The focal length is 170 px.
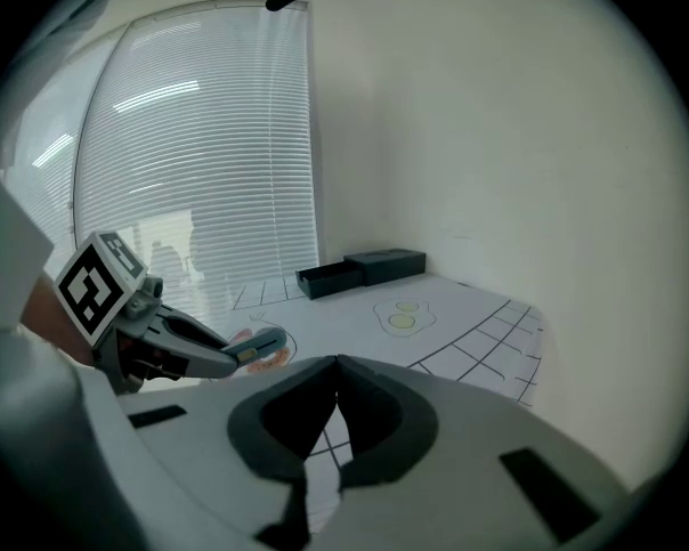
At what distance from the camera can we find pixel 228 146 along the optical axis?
0.45 meters

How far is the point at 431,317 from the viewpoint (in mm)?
293

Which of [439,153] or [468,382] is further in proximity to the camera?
[439,153]

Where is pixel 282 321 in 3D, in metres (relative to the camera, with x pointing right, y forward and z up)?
(-0.122, 0.321, -0.090)

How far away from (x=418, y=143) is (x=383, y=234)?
1.211ft

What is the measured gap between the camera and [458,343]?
0.22 m

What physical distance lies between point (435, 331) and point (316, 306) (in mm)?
242

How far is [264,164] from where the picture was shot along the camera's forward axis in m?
0.52

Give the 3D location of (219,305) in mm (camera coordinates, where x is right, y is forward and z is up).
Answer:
(-474, 562, -114)

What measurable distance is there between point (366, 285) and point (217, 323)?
590 mm

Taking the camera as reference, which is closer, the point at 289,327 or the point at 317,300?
the point at 289,327

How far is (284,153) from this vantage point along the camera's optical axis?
53.3 cm

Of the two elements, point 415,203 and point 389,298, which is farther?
point 415,203

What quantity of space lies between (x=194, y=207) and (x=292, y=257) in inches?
15.99

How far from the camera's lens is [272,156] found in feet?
1.71

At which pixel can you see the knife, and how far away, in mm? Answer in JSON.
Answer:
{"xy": [260, 346], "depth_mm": 176}

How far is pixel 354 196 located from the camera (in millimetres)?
632

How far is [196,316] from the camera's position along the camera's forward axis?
0.53m
